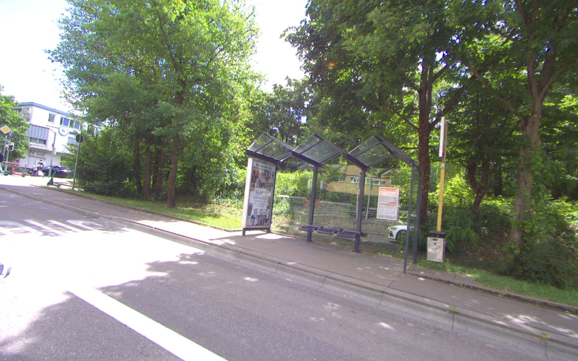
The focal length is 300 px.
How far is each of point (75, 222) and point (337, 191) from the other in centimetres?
1030

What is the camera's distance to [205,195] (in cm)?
1733

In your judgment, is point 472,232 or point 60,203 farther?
point 60,203

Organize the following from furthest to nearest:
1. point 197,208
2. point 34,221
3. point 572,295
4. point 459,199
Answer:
point 197,208
point 459,199
point 34,221
point 572,295

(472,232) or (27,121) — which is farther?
(27,121)

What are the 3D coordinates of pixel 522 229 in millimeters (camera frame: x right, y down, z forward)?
(5737, 973, 7351)

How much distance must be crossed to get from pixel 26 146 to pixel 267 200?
160 feet

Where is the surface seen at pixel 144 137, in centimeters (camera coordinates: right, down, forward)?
(-805, -273, 1644)

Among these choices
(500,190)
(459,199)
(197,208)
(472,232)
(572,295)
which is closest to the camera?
(572,295)

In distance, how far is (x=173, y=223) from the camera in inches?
359

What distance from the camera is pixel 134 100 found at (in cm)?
1063

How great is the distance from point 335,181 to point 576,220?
9599mm

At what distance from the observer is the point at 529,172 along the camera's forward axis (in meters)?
7.20

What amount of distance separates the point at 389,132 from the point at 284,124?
20.4m

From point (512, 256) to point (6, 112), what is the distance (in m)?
55.0

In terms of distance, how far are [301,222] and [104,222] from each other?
745 centimetres

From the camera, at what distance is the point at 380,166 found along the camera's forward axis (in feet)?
40.4

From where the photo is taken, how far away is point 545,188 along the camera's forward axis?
7115mm

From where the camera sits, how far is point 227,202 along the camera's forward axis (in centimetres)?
1648

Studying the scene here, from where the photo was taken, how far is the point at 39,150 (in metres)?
48.3

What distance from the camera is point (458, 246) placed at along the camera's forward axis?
9.56 m

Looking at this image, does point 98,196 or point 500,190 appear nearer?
point 98,196

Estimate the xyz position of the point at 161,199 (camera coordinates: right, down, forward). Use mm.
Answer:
(-7365, 591, 17019)
